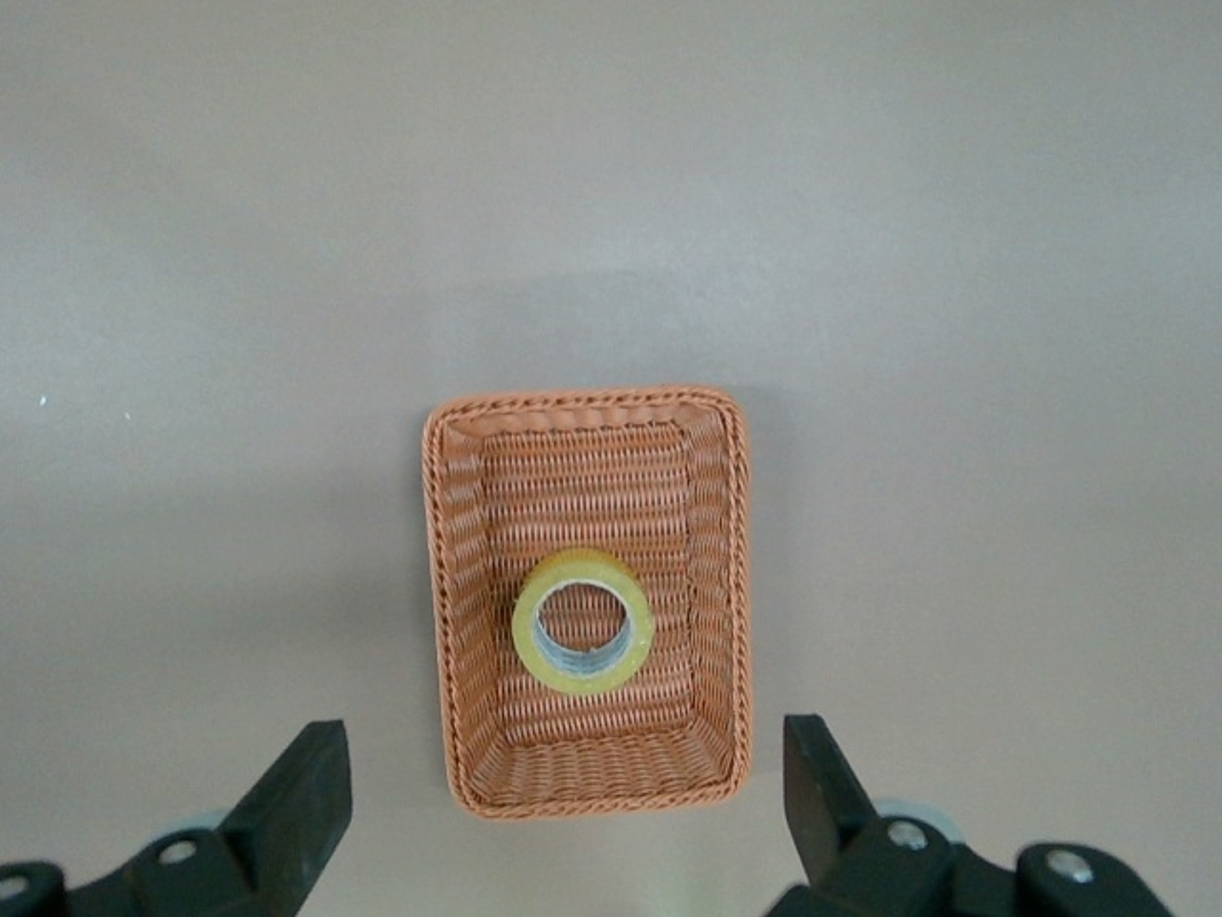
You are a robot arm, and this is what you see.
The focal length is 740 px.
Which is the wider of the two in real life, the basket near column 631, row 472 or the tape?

the basket

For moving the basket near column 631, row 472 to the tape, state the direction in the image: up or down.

down

